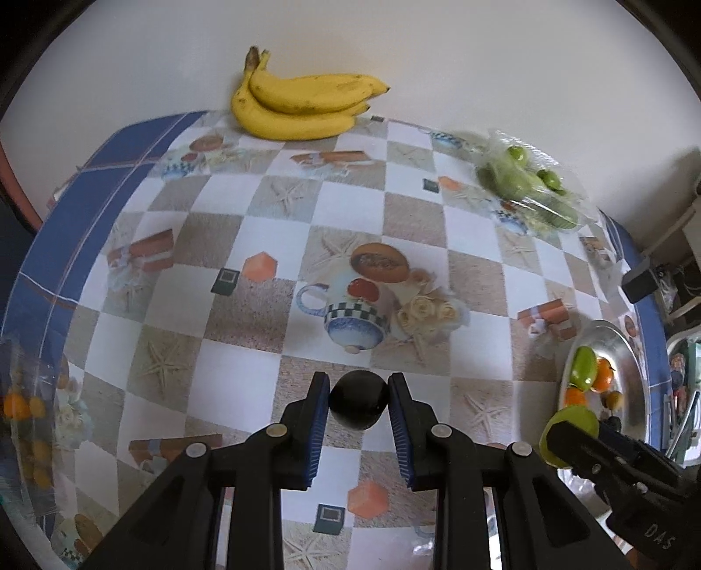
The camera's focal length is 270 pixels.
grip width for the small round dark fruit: 24 mm
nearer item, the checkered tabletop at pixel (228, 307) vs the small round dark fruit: The small round dark fruit
